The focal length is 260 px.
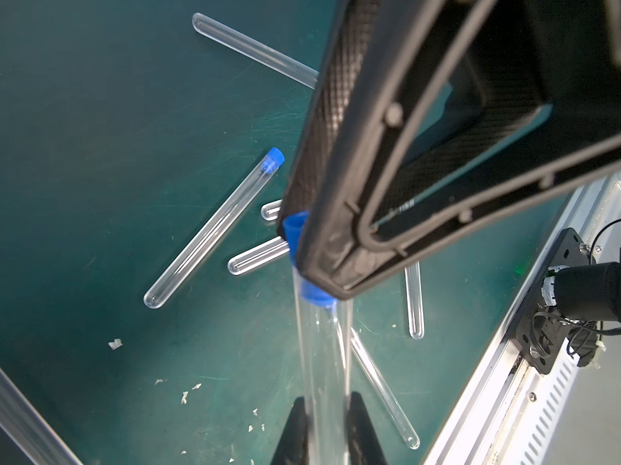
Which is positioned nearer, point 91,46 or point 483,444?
point 91,46

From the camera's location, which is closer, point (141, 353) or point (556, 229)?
point (141, 353)

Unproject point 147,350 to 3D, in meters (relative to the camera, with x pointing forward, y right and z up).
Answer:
(0.191, -0.116, -0.080)

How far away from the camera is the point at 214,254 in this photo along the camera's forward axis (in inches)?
8.51

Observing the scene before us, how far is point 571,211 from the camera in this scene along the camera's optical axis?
36.9 cm

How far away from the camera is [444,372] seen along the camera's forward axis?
10.17 inches

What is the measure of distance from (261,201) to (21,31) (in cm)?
20.4

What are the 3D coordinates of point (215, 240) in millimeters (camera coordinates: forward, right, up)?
(219, -77, -6)

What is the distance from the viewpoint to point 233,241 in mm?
222

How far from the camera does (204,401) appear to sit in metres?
0.195

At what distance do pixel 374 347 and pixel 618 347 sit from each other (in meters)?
0.403

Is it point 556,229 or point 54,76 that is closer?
point 54,76

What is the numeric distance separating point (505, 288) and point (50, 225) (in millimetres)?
441

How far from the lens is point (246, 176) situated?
9.31 inches

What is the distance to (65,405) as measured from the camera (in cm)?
17.4

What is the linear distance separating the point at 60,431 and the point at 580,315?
0.489 metres

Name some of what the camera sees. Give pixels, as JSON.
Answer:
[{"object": "clear test tube", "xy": [323, 354]}]

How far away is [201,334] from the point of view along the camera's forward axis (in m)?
0.203
